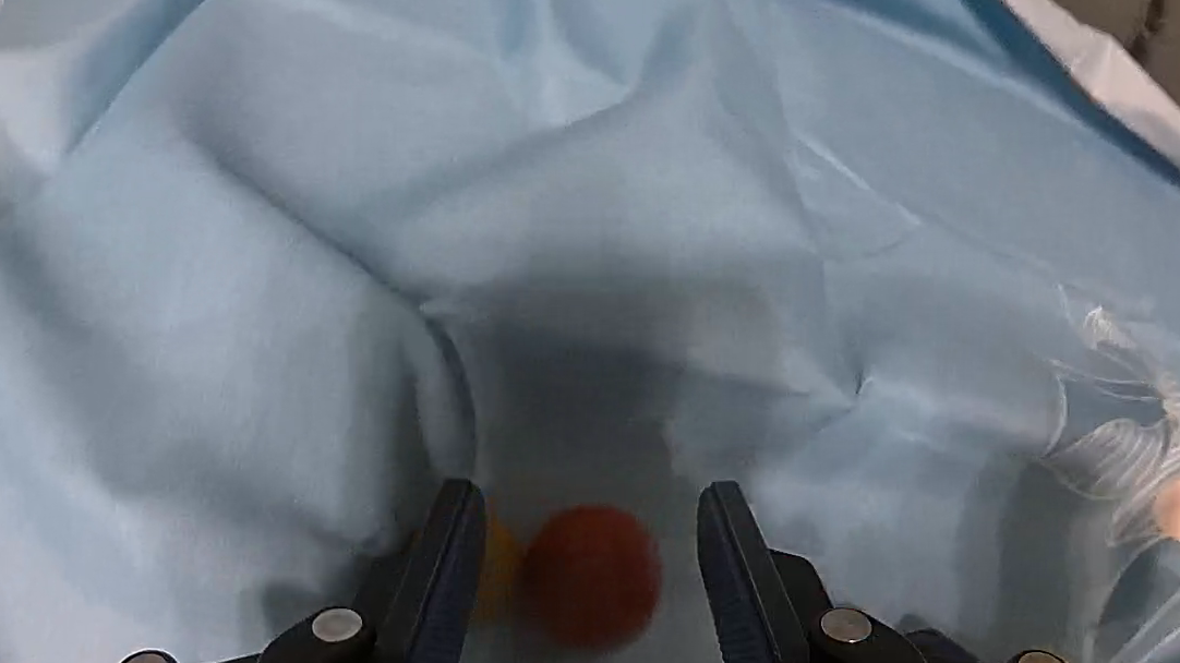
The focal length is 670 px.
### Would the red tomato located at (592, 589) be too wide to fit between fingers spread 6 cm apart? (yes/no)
no

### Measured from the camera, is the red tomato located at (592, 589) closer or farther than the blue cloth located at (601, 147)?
closer

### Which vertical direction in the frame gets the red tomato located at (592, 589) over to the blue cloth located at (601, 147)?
up

